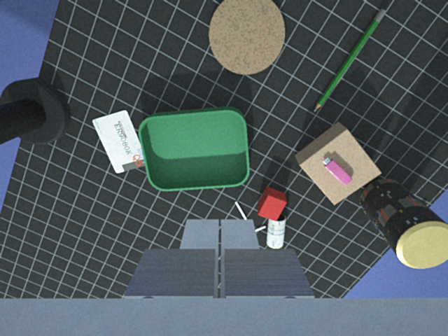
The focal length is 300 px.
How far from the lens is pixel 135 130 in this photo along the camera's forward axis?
0.43m

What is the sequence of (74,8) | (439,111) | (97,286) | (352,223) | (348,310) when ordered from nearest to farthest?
(348,310)
(74,8)
(439,111)
(352,223)
(97,286)

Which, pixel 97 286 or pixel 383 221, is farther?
pixel 97 286

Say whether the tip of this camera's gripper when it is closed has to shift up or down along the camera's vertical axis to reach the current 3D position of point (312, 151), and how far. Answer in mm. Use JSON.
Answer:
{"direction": "up", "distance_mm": 49}

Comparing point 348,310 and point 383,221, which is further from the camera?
point 383,221

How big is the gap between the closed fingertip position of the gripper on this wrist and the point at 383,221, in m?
0.33

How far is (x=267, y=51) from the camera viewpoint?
0.38 meters

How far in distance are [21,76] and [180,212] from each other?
1.06 metres

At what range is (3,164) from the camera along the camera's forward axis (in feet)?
4.24

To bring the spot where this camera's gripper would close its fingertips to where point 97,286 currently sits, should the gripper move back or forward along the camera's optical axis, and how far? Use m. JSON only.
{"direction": "forward", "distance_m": 0.418}

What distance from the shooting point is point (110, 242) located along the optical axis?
1.669 feet

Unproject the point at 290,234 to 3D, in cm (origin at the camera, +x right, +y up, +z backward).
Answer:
(10.9, -10.9, -48.5)

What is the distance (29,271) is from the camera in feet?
1.78

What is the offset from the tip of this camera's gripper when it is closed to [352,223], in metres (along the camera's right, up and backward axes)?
(0.205, -0.061, -0.341)

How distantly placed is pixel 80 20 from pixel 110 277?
418mm

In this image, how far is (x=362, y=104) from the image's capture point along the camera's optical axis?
401 millimetres

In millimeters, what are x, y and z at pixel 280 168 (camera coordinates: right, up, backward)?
(85, -2, -442)

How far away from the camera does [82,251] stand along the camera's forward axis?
519mm

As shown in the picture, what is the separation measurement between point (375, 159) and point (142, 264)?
0.42m

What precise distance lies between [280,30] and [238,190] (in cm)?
22.9

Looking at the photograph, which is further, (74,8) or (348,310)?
(74,8)

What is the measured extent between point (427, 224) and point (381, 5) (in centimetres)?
26.1

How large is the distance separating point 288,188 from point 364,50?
0.21 m

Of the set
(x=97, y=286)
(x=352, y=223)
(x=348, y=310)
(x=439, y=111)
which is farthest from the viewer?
(x=97, y=286)

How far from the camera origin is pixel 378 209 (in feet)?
1.30

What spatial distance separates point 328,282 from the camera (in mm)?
519

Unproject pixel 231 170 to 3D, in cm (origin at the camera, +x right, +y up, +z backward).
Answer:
(1.2, -0.4, -44.4)
